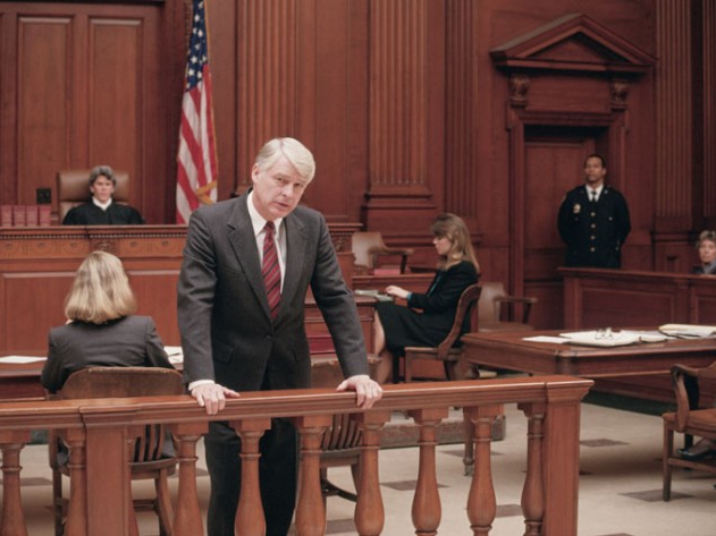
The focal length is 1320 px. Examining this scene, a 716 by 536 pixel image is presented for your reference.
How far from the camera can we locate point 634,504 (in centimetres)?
669

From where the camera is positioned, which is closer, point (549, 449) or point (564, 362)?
point (549, 449)

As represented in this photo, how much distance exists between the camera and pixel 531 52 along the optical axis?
506 inches

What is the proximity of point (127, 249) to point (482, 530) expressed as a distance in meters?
5.49

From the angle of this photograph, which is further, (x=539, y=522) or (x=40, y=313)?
(x=40, y=313)

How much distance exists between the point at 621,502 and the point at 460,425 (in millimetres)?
1889

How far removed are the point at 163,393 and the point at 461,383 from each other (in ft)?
5.12

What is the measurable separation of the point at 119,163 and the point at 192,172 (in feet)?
2.85

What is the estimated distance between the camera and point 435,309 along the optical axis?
29.9 ft

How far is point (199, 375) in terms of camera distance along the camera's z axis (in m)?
3.79

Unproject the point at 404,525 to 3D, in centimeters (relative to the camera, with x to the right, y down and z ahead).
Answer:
(22, 120, 615)

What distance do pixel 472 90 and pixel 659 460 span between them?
5.66 meters

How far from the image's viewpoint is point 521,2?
42.8 feet

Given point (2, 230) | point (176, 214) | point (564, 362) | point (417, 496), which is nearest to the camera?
point (417, 496)

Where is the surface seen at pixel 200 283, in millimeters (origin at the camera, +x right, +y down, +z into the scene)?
(-471, 47, 3944)

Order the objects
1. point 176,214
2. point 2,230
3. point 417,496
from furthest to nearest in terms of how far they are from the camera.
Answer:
point 176,214, point 2,230, point 417,496

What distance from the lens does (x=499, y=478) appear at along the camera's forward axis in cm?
732

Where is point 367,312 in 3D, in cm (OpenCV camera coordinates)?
(6, 29, 872)

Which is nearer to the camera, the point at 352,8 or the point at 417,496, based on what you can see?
the point at 417,496

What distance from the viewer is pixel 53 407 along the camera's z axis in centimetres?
354

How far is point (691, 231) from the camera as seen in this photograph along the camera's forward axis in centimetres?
1397

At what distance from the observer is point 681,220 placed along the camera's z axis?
13.9m

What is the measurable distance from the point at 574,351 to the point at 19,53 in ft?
21.3
